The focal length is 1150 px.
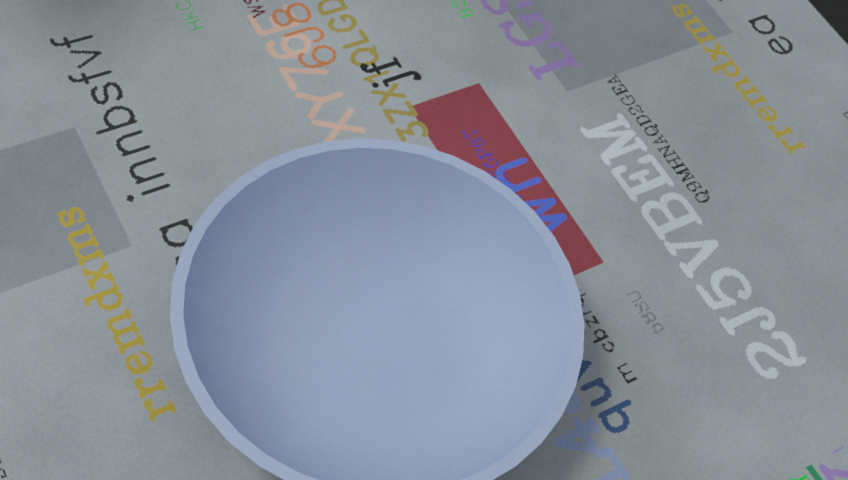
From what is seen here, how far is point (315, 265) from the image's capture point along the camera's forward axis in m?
0.299

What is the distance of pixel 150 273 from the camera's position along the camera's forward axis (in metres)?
0.296

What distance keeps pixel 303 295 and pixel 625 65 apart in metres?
0.135

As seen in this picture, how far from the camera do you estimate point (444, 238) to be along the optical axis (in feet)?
0.995

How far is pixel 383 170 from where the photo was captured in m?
0.300

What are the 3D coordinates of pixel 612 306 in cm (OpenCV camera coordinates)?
(5.1, 1.8, 31.2)

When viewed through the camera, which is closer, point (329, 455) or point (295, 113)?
point (329, 455)

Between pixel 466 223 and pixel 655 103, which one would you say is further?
pixel 655 103

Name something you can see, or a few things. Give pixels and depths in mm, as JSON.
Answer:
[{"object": "bowl", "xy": [376, 316], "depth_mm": 294}]

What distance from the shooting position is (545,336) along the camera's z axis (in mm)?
283

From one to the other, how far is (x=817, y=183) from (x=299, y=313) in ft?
0.540

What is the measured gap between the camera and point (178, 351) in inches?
10.12

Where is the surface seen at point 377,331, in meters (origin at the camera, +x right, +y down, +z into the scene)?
(-0.012, 0.023, 0.292)

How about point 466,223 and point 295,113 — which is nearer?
point 466,223

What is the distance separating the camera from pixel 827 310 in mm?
322

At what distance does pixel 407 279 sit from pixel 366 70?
0.075 m

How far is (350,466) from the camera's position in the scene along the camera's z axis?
266 mm

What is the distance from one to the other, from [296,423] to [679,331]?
0.108 meters
